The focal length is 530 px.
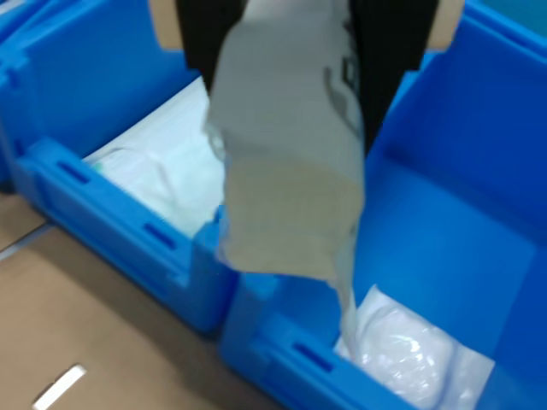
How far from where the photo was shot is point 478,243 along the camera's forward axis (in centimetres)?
37.9

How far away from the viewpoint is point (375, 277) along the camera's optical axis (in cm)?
34.2

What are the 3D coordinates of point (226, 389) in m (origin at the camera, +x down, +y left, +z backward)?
(0.100, 0.026, -0.285)

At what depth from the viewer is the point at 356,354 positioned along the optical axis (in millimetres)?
289

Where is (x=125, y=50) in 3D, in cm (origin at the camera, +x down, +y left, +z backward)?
(-9.1, 8.9, -31.5)

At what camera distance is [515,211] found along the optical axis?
1.272 ft

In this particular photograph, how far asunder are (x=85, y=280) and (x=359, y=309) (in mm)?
162

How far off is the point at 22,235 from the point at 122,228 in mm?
85

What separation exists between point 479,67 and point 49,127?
0.260 metres

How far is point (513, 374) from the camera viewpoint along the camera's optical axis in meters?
0.284

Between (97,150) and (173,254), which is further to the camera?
(97,150)

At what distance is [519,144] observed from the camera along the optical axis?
0.353 m

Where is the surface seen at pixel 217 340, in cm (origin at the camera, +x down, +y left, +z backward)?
(7.8, 3.3, -30.2)

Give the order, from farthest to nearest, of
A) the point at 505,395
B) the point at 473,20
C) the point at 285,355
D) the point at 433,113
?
the point at 433,113 → the point at 473,20 → the point at 505,395 → the point at 285,355

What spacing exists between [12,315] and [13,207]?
0.076 m

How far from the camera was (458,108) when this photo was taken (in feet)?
1.179

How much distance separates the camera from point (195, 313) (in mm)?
273

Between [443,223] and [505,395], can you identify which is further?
[443,223]

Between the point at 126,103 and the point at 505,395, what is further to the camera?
the point at 126,103

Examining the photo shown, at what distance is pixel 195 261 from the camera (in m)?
0.230

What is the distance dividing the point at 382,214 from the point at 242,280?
0.191 m

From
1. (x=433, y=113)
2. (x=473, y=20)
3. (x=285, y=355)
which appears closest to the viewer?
(x=285, y=355)
